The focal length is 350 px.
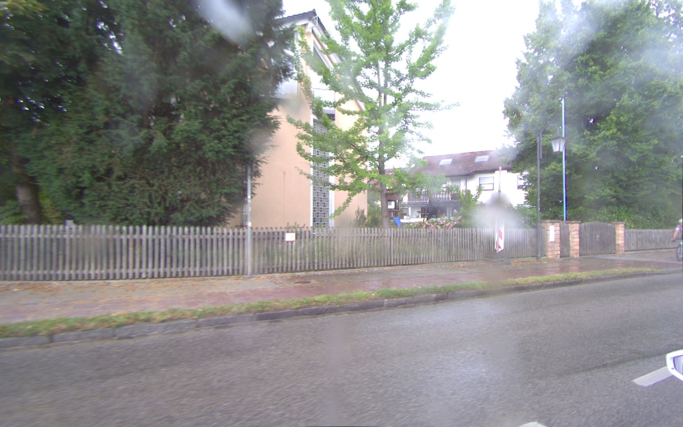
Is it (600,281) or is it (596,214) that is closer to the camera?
(600,281)

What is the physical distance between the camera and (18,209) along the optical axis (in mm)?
7523

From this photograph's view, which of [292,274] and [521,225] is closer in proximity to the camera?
[292,274]

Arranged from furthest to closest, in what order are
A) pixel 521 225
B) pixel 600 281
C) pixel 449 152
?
pixel 449 152
pixel 521 225
pixel 600 281

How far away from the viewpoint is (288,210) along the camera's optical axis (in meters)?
15.9

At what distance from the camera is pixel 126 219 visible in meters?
7.01

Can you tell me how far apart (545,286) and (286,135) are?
464 inches

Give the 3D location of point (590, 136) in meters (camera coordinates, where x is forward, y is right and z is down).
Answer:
(15.33, 10.78, -3.36)

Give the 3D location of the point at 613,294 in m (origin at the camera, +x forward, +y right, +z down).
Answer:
(6.90, 5.31, 1.48)

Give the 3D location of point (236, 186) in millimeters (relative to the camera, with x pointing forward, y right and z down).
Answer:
(8183, -2520, -651)

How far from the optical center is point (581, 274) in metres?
8.90

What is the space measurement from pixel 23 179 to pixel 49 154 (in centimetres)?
209

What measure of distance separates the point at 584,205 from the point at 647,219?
4396mm

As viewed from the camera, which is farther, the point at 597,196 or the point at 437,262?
the point at 597,196

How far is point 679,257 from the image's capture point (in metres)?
14.5

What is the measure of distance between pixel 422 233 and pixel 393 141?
273 cm

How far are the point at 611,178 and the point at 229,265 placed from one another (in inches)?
694

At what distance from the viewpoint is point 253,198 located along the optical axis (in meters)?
14.3

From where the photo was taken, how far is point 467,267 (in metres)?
9.82

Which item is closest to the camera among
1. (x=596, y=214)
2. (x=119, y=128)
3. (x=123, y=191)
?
(x=119, y=128)

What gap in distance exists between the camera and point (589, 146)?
1573cm

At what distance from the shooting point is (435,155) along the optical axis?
43.6 meters

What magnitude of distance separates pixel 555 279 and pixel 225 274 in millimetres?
7516
